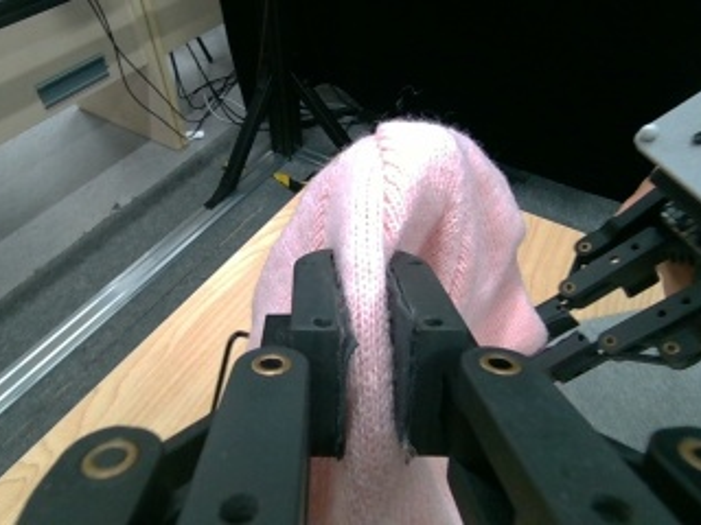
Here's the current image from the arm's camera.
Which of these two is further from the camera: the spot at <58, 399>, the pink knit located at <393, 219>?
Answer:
The spot at <58, 399> is further.
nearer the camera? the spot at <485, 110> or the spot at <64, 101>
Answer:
Pretty sure it's the spot at <64, 101>.
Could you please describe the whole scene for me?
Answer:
A black robotic gripper is holding a piece of soft pink knitted fabric above a light wooden surface. Parts of another black mechanical device are visible on the right. In the background there are a grey floor, a black stand, some loose cables and a dark backdrop.
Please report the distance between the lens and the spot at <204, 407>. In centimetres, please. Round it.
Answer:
Maybe 40 cm.
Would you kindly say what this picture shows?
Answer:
The picture shows a black robotic gripper pinching a pink knitted item over a light wooden surface.
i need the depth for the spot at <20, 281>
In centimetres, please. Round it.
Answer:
Maybe 120 cm.
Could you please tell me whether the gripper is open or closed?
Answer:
The gripper is closed on the pink knitted fabric.
